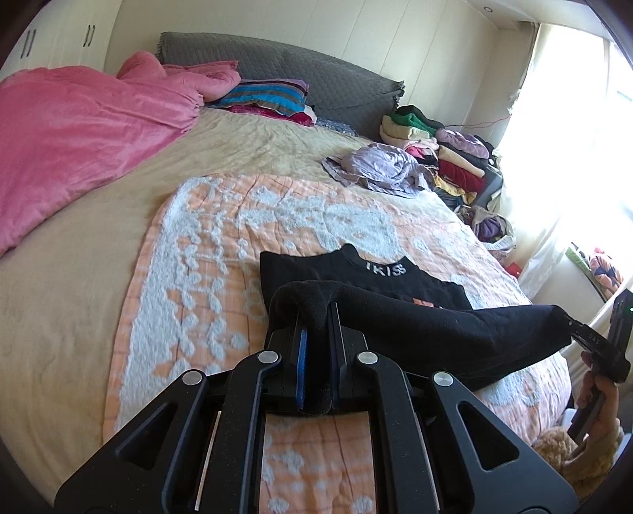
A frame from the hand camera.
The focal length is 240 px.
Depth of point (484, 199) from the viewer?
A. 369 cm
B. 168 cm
B
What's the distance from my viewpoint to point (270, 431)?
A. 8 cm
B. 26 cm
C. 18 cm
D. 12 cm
C
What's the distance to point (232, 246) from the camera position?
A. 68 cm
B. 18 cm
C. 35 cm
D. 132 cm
C
